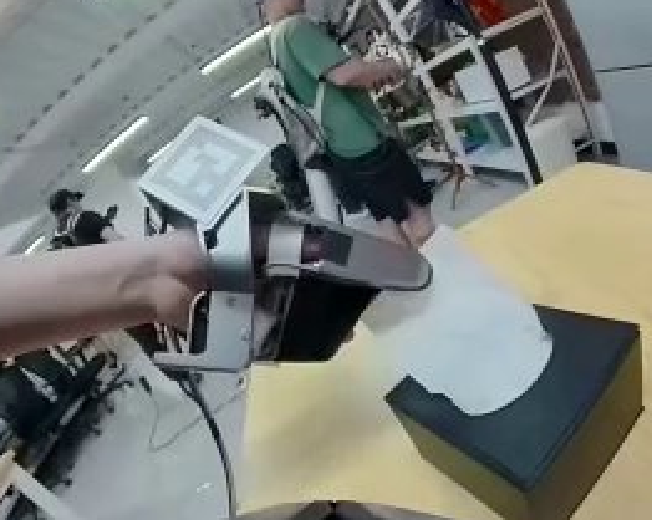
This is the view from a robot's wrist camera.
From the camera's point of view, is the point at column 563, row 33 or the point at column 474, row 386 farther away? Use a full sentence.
As for the point at column 474, row 386 and the point at column 563, row 33, the farther away is the point at column 563, row 33.
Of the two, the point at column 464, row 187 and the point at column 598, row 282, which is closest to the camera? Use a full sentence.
Looking at the point at column 464, row 187 and the point at column 598, row 282, the camera sits closer to the point at column 598, row 282.
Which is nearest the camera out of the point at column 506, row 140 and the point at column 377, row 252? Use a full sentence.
Measured from the camera, the closer of the point at column 506, row 140 and the point at column 377, row 252 is the point at column 377, row 252.
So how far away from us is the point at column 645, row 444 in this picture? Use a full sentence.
From the viewpoint of this photo, the point at column 645, row 444 is 6.6 inches away.
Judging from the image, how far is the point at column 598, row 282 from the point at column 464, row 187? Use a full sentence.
The estimated distance from the point at column 464, row 187 to the point at column 598, row 282 is 114.8 inches.
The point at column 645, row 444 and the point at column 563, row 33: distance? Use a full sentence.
The distance from the point at column 645, row 444 to the point at column 563, row 33 is 106.4 inches.
